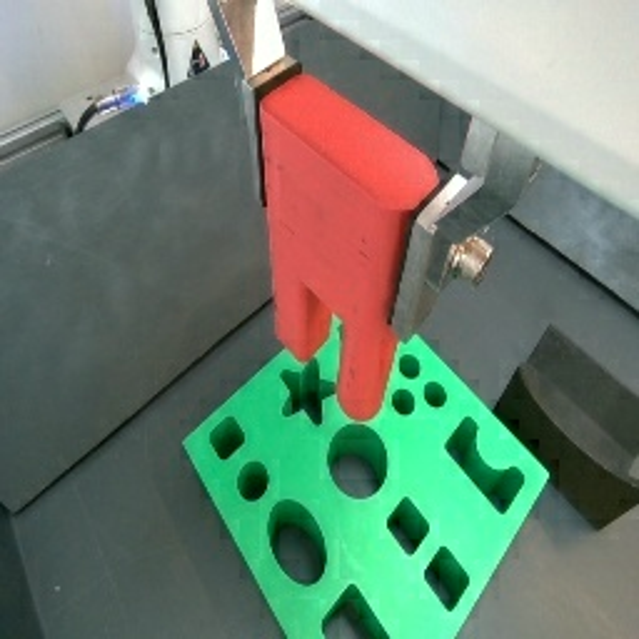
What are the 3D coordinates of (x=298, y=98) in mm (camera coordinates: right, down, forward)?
(-5, -58, 134)

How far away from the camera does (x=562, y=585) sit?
13.48 inches

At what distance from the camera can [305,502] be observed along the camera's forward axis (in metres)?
0.33

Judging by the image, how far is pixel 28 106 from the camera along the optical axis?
0.66 meters

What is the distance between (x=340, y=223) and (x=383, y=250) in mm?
17

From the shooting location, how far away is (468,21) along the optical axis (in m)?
0.06

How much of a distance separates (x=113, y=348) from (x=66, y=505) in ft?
0.39

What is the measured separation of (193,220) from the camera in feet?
1.41

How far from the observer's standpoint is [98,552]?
1.149 feet

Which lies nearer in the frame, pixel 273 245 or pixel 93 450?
pixel 273 245

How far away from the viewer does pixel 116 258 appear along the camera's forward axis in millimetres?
393

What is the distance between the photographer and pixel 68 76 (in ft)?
2.23

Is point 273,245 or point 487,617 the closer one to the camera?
point 273,245

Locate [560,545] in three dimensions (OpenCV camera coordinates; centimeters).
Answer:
(23.0, 15.5, 35.8)

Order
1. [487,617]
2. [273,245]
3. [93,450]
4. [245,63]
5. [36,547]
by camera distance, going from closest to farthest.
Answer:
[245,63] < [273,245] < [487,617] < [36,547] < [93,450]

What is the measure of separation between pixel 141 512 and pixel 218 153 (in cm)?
29.4

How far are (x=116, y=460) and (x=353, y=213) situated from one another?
14.40 inches
